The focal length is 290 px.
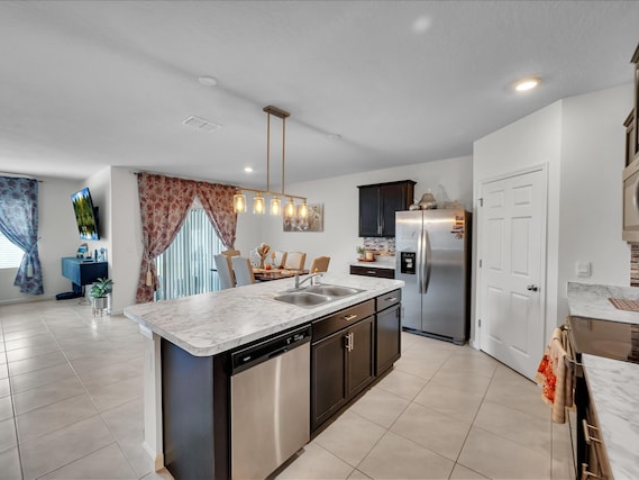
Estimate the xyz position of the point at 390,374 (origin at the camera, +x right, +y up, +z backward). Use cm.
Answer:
(69, -133, -286)

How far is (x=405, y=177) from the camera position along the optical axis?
486 cm

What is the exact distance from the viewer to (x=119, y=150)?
12.0 feet

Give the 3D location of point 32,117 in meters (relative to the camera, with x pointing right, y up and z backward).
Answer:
(-2.70, 1.15, -2.58)

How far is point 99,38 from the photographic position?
156 cm

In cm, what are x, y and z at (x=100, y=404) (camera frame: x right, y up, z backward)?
(-179, -133, -226)

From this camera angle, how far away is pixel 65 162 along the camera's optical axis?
14.0 feet

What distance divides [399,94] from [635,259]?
7.03ft

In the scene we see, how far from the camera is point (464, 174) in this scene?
4.29 meters

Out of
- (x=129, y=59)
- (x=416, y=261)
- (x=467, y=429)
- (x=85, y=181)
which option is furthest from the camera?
(x=85, y=181)

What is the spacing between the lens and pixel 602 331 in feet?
5.33

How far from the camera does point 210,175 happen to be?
5.49m

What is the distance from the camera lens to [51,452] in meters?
1.76

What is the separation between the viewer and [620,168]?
2.27 metres

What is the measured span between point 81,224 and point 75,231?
3.34ft

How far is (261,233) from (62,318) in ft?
13.3

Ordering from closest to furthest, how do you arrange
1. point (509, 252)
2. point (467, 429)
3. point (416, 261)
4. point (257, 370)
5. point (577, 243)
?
point (257, 370) → point (467, 429) → point (577, 243) → point (509, 252) → point (416, 261)

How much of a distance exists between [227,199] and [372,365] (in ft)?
16.2

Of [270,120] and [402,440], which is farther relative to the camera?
[270,120]

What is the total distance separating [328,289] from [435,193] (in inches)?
111

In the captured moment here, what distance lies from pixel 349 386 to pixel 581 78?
2.80 meters

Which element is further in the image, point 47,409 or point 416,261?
point 416,261

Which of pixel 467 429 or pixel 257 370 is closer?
pixel 257 370
